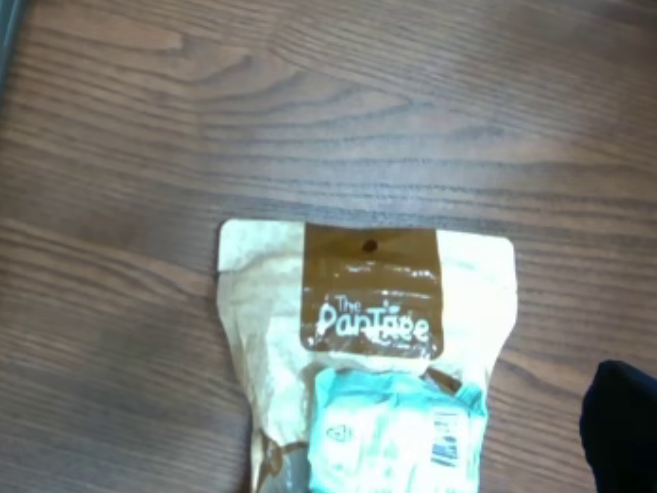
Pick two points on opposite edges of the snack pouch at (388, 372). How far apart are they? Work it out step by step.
Real size ≈ 12.4 cm
Edges: (235, 366), (488, 376)
Size in pixels = √((488 − 235)² + (376 − 366)²) = 253 px
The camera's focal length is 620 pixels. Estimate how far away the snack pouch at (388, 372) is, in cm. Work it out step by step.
Distance from the camera = focal length × real size / size in pixels = 620 × 12.4 / 253 = 30.4 cm
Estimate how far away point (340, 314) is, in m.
0.296
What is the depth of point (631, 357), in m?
0.338
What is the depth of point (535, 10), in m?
0.356
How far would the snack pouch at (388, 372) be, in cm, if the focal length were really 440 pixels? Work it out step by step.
Distance from the camera = focal length × real size / size in pixels = 440 × 12.4 / 253 = 21.6 cm
